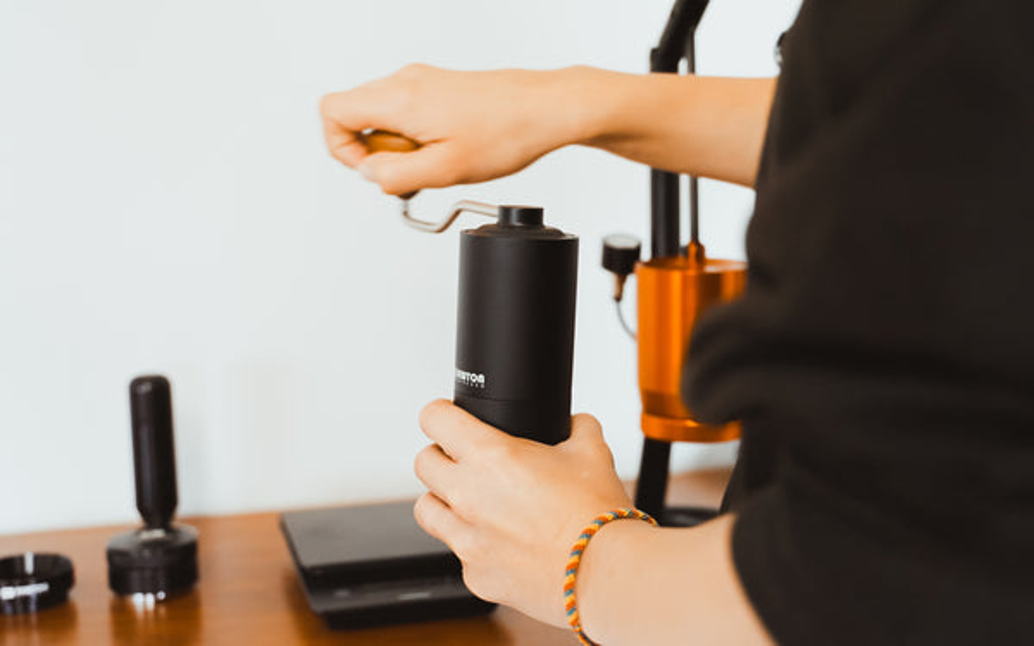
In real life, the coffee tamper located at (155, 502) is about 14 cm long.
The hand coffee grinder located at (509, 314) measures 6 cm across.
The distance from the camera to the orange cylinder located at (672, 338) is 88 cm.
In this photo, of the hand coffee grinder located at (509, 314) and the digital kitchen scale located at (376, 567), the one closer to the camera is the hand coffee grinder.
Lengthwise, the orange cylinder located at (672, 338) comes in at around 12 cm.
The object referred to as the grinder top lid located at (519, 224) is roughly 5 cm long.
